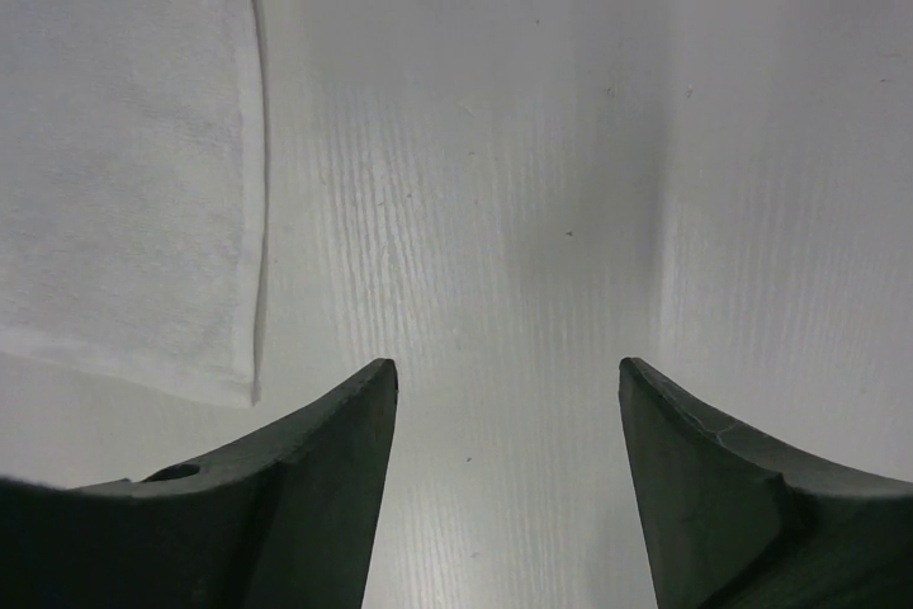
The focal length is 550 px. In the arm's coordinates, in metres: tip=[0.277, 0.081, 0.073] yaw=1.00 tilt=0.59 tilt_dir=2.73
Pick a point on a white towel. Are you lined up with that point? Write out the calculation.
White towel: pixel (121, 123)
Where the gripper would land: (525, 299)
Offset right in the picture ≈ -0.152 m
Offset up in the picture ≈ 0.065 m
Picture right, in the arm's axes = (cos(yaw), sin(yaw)) = (cos(1.00), sin(1.00)) = (0.540, 0.841)
Picture up, in the arm's axes = (-sin(yaw), cos(yaw)) = (-0.841, 0.540)
Move = offset right × picture right + offset up × picture up = -0.152 × (0.540, 0.841) + 0.065 × (-0.841, 0.540) = (-0.137, -0.093) m
Target = tip + move = (0.277, 0.081) + (-0.137, -0.093) = (0.140, -0.012) m
Length of the move = √((-0.137)² + (-0.093)²) = 0.166 m
Lined up (within 0.02 m)? 0.166 ≥ 0.02, so no
